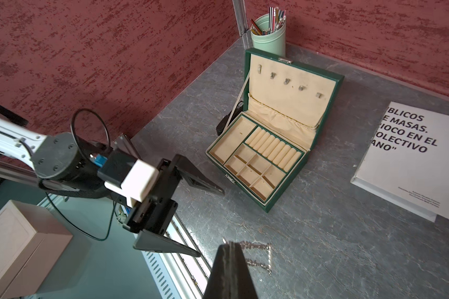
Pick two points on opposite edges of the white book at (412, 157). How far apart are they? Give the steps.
True size ≈ 22.4 cm
Edges: (398, 205), (428, 110)
Size in pixels = √((428 - 398)² + (205 - 110)²) = 100 px
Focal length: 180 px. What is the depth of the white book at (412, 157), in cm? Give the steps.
Distance from the camera = focal length × true size / size in pixels = 180 × 22.4 / 100 = 40.3 cm
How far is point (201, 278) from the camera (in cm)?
43.5
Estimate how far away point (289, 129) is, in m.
0.46
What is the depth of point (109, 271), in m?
0.51
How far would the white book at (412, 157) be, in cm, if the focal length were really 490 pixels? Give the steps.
Distance from the camera = focal length × true size / size in pixels = 490 × 22.4 / 100 = 109.8 cm
